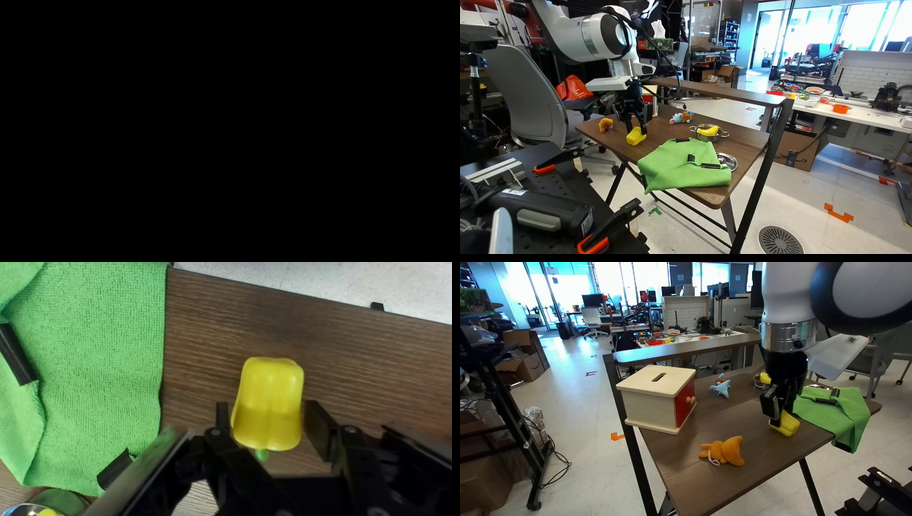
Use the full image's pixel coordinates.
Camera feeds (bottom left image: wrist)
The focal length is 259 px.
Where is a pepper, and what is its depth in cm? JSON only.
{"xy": [270, 392], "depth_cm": 15.9}
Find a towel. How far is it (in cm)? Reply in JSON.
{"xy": [98, 350], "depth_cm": 21.3}
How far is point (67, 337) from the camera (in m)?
0.214
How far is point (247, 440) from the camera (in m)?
0.159
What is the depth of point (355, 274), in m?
0.795
